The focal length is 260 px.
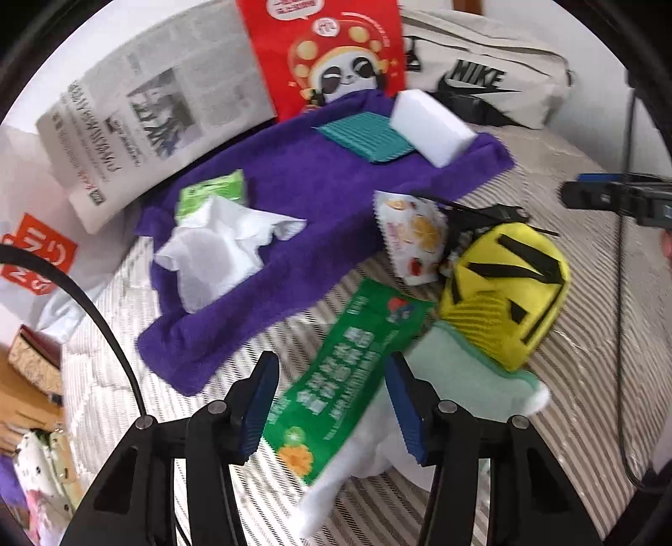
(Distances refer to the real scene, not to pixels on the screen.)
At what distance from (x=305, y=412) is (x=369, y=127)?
0.958 ft

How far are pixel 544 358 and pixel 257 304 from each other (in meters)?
0.197

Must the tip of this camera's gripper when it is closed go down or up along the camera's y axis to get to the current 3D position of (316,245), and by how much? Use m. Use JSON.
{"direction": "up", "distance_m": 0.063}

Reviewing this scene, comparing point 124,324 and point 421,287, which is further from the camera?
point 124,324

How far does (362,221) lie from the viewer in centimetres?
16.3

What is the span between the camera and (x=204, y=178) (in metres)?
0.251

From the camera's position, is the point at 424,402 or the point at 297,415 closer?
the point at 424,402

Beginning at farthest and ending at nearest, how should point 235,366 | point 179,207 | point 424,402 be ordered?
point 179,207 > point 235,366 > point 424,402

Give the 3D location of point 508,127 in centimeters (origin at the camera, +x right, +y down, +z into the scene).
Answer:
(28.7, -26.6, 28.1)

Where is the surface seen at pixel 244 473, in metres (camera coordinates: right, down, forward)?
(-0.055, 0.114, 0.125)

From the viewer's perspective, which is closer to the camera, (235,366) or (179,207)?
(235,366)

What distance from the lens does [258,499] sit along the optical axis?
11.5 cm

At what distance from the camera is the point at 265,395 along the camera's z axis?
95 millimetres

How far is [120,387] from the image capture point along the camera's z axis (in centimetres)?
16.7

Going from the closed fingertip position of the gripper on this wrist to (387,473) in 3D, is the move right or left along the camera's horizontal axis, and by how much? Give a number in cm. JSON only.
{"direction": "right", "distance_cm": 3.1}

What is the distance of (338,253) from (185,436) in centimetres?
13.7

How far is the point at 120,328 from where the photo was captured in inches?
7.88

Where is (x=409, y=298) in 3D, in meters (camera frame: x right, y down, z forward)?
(0.048, 0.004, 0.156)

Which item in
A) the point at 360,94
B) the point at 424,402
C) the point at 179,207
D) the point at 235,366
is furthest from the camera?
the point at 360,94

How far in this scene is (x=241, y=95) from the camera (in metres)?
0.226

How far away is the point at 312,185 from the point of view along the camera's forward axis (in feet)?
0.777

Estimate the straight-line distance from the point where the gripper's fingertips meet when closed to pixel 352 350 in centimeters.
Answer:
1.9

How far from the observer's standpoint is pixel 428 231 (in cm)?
16.9

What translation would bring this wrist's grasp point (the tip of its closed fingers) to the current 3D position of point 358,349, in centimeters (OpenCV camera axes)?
(1.5, -0.2, 1.4)

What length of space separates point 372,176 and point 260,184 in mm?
118

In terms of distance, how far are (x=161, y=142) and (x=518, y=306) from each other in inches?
14.17

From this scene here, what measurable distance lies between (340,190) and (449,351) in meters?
0.170
